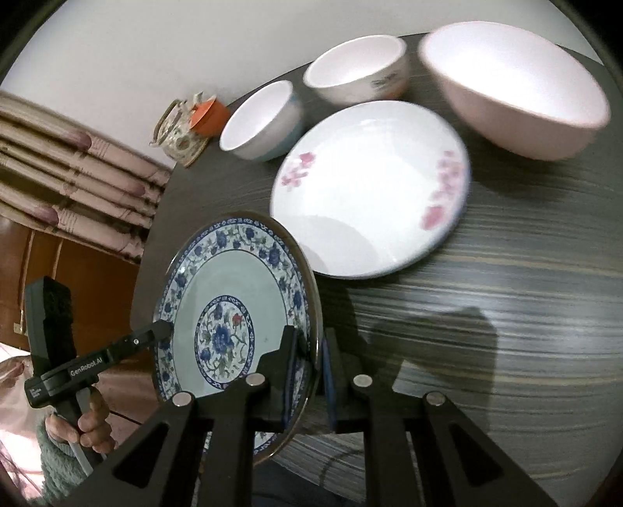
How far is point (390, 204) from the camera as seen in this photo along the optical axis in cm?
17.4

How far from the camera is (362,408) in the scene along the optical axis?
0.228 ft

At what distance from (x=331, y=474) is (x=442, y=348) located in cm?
13.6

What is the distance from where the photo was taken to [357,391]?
0.241 ft

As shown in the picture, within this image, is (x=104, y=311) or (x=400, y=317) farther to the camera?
(x=104, y=311)

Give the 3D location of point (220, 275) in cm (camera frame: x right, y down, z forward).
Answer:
(-7.1, 0.4, 19.0)

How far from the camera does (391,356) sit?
152 mm

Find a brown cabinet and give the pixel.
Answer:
[78, 280]

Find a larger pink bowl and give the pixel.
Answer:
(514, 89)

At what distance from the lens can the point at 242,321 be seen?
172 millimetres

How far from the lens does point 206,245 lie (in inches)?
7.91

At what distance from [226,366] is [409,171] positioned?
213 millimetres

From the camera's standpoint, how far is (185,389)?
180mm

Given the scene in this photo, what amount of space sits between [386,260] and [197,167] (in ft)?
1.495

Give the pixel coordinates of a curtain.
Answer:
[70,164]

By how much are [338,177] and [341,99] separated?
8.2 centimetres

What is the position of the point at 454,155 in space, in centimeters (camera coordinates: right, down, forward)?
(10.4, -8.1, 13.1)

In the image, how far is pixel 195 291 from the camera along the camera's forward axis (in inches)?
8.02

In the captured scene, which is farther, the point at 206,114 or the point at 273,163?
the point at 206,114

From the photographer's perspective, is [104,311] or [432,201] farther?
[104,311]
